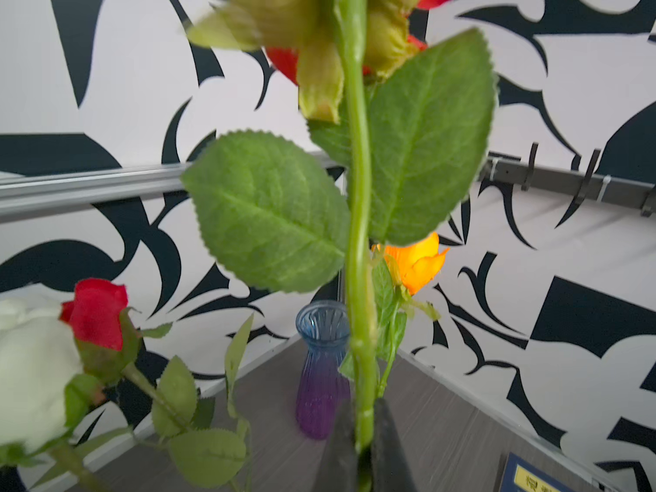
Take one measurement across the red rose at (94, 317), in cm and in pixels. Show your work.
Actual size ~ 4.2 cm
Edges: (88, 341), (105, 280)
Size in pixels = sqrt((105 - 88)**2 + (341 - 280)**2) = 63 px
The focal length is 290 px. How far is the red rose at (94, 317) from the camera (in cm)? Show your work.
Distance from the camera = focal length * actual size / size in pixels = 290 * 4.2 / 63 = 19.3 cm
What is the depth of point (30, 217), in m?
0.355
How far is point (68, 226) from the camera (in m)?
0.383
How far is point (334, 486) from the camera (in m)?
0.060
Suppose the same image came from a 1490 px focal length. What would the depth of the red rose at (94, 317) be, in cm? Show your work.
Distance from the camera = focal length * actual size / size in pixels = 1490 * 4.2 / 63 = 99.3 cm
